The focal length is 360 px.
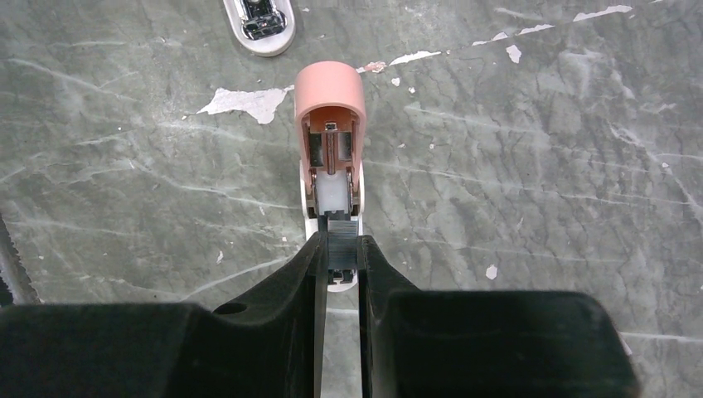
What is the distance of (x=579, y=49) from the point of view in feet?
0.583

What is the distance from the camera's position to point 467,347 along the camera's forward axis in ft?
0.102

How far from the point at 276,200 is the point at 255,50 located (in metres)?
0.069

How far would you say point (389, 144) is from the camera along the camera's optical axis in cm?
17.7

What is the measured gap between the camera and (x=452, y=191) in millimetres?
184

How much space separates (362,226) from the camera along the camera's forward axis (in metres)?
0.182

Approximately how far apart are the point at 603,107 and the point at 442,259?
0.114m

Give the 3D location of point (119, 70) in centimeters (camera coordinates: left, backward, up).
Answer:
(10.7, -16.0, 5.7)

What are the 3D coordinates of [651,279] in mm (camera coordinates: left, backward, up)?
(-168, -203, -47)

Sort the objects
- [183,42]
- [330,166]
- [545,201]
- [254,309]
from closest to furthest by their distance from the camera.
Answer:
[254,309], [330,166], [183,42], [545,201]

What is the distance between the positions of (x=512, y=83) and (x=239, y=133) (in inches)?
5.34

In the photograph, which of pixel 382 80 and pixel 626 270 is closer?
pixel 382 80

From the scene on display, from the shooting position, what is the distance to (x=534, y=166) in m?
0.186

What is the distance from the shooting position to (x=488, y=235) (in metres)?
0.190

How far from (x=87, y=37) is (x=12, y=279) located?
0.393ft

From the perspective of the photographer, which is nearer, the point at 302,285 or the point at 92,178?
the point at 302,285

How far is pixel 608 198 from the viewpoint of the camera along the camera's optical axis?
193 mm

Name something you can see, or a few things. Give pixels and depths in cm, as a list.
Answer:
- staple strip (340, 228): 15.3 cm
- table (540, 167): 18.6 cm
- open pink stapler (331, 91): 10.2 cm
